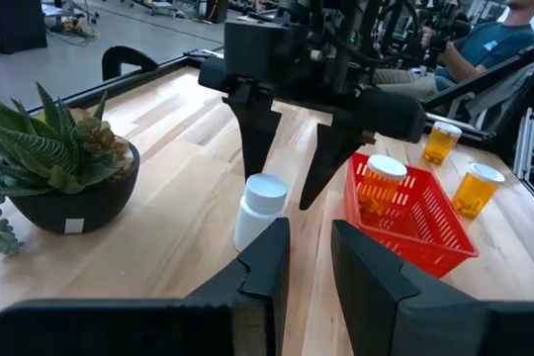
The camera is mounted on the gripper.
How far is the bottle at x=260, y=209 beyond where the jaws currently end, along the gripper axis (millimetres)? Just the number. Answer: 150
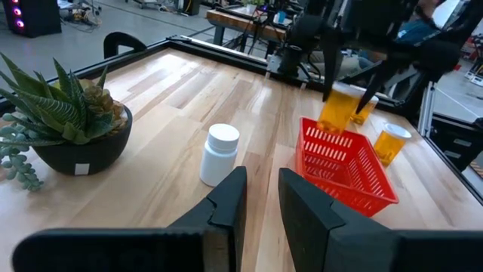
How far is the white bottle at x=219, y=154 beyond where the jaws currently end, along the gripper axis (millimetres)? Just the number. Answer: 154
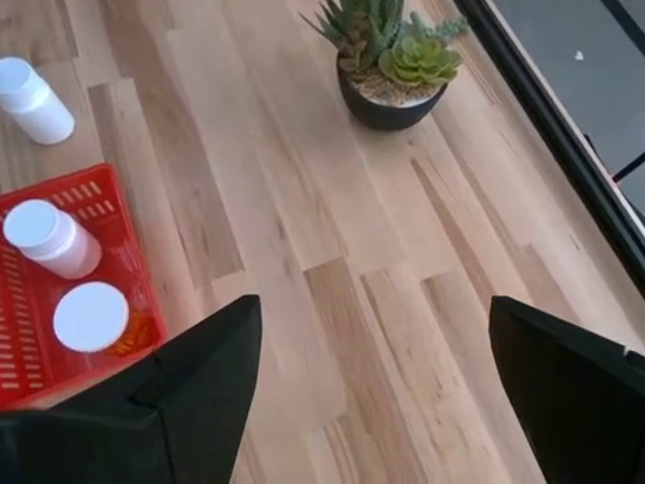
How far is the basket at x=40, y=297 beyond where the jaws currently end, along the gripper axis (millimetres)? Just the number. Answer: 220
